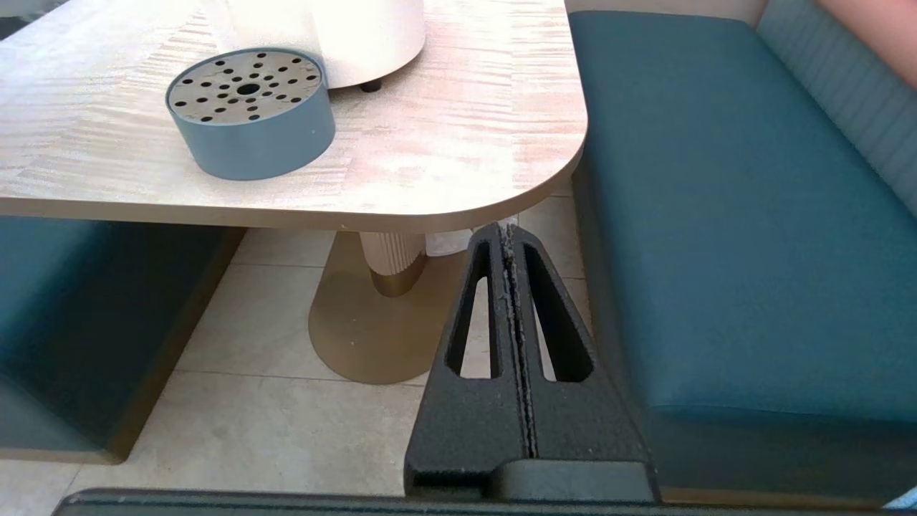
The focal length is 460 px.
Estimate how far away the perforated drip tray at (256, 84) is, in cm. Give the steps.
Actual span ≈ 11.8 cm
Opposite edges: (168, 101), (321, 72)
Apparent span = √((321 - 168)² + (101 - 72)²) = 156 px
Depth = focal length × actual span / apparent span = 460 × 11.8 / 156 = 34.8 cm
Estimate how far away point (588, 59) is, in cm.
113.3
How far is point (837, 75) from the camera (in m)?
0.975
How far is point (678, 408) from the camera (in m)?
0.578
